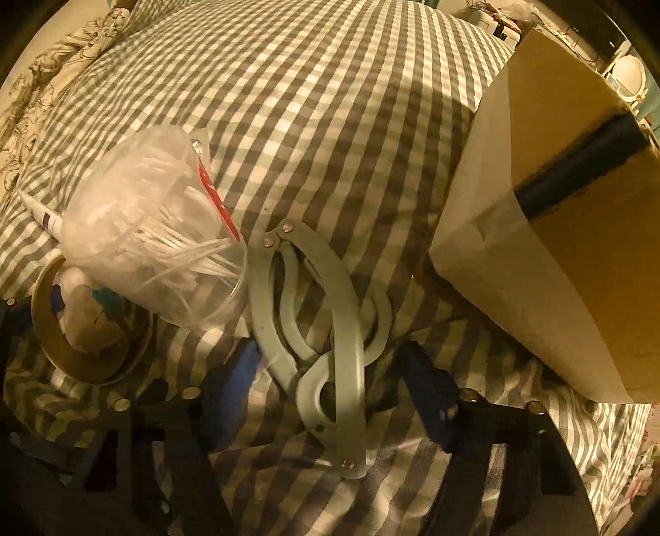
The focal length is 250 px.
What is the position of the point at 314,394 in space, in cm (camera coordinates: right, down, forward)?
(-0.6, 4.9, 9.8)

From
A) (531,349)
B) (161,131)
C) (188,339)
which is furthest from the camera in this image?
(188,339)

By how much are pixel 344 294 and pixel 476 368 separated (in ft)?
0.23

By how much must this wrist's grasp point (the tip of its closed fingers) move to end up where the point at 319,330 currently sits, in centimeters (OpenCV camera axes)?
(-0.5, -1.3, -1.8)

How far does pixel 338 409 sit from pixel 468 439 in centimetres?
5.5

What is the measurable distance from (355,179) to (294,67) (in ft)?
0.43

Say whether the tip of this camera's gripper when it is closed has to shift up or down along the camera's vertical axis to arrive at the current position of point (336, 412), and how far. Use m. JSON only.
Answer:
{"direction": "down", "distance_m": 0.019}

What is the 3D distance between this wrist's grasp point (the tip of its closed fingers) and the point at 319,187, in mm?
85

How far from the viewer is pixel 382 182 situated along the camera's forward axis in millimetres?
131

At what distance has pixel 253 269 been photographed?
0.406 ft

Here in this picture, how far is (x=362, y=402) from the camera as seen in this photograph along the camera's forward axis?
0.309 feet

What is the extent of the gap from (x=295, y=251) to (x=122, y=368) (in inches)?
5.30

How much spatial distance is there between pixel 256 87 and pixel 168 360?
20.2 cm

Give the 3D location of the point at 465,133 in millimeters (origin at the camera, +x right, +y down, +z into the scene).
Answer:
(102, -108, 149)

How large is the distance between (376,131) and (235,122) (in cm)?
9.8

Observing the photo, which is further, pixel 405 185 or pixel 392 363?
pixel 405 185

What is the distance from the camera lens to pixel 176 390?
11.5 cm

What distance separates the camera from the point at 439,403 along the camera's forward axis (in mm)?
71

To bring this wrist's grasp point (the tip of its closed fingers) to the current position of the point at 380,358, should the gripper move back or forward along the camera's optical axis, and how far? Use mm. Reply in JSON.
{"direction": "back", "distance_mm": 24}

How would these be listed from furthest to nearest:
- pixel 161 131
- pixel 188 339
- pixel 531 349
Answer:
pixel 188 339, pixel 531 349, pixel 161 131

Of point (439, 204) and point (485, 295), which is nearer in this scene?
point (485, 295)

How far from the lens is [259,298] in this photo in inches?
4.67

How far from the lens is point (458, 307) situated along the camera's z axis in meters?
0.11

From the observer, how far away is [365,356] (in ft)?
0.34

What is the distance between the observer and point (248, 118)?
147 mm

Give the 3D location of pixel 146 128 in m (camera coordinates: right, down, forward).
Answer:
(-0.156, -0.126, 0.146)
